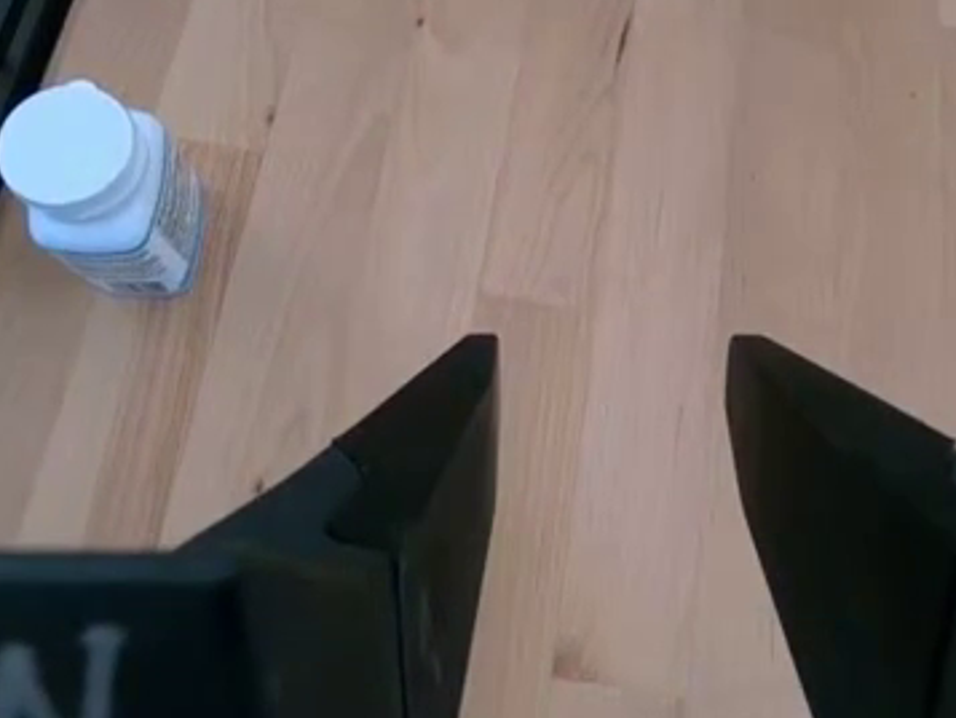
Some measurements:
Camera-to-white cap range? ~0.261 m.
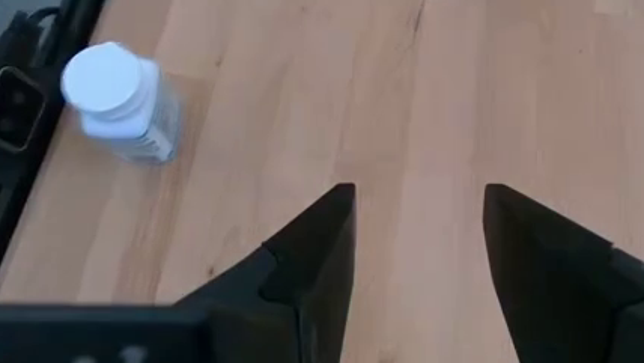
Camera-to-white bottle range? ~0.258 m.
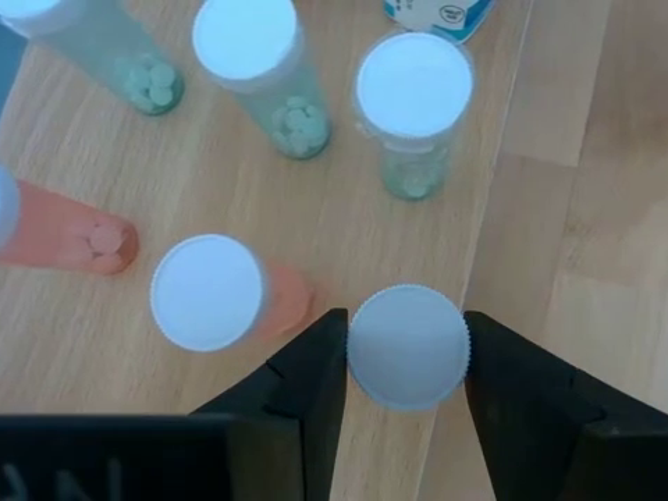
Camera-to-bottle at column 86, row 28 range? ~0.125 m.
